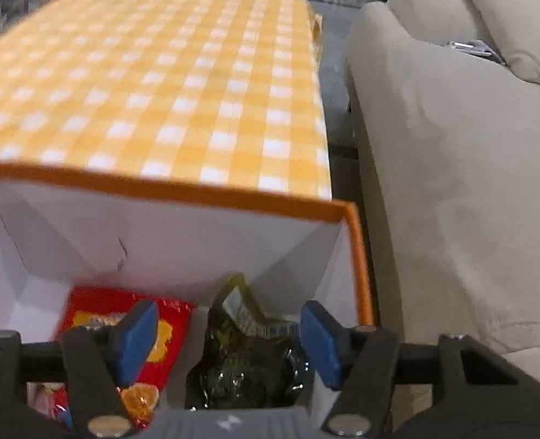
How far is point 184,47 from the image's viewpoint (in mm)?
563

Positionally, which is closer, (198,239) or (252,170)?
(198,239)

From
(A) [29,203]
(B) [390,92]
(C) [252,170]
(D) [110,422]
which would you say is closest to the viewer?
(D) [110,422]

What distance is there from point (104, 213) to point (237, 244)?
0.074m

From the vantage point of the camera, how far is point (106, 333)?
0.291 feet

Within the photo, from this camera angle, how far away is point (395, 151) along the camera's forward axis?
632mm

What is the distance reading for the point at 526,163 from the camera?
19.06 inches

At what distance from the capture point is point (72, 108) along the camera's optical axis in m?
0.418

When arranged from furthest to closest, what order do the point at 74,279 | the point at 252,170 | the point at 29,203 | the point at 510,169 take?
the point at 510,169 → the point at 252,170 → the point at 74,279 → the point at 29,203

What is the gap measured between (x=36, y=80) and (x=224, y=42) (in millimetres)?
288

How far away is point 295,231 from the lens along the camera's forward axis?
0.204 m

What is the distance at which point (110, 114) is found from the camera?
16.43 inches

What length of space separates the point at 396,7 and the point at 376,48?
8.46 inches

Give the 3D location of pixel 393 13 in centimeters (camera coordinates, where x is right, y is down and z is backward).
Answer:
(32.8, -52.2, -92.0)

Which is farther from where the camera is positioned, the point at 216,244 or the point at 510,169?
the point at 510,169

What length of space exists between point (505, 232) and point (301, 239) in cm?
32.0

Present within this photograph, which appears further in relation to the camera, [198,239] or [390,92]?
[390,92]

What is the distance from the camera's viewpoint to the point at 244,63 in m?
0.540

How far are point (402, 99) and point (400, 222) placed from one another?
0.235m

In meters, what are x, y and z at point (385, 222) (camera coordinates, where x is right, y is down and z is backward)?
(0.180, 0.005, -0.619)

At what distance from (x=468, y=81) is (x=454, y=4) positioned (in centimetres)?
34.3

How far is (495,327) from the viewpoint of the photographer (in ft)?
1.119

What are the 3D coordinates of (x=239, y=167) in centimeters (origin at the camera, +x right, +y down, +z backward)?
(-2.8, -4.9, -38.2)
